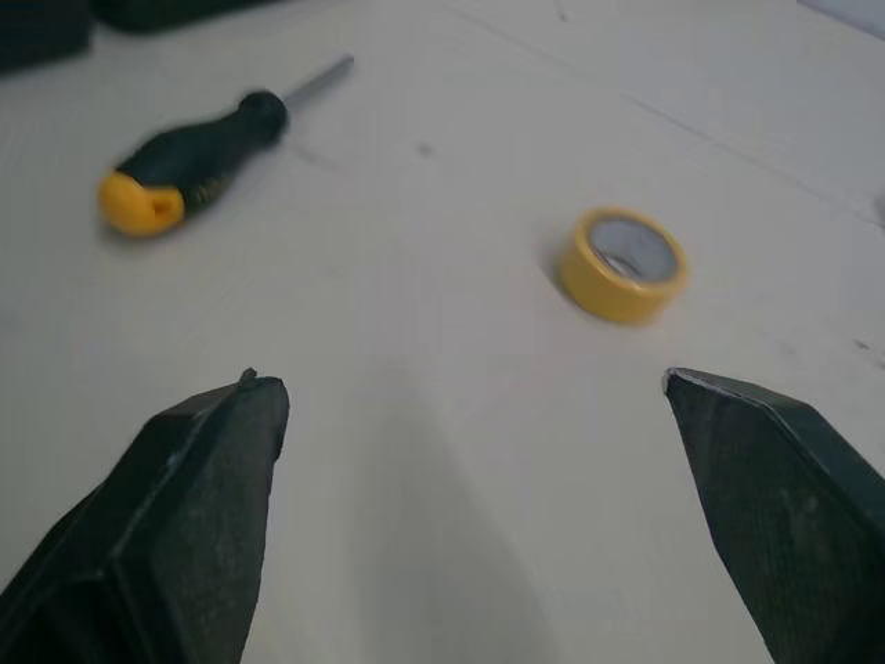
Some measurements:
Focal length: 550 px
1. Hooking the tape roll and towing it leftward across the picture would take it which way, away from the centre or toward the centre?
Toward the centre
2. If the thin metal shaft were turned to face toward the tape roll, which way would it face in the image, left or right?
Right
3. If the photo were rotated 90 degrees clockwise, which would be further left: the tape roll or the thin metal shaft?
The tape roll
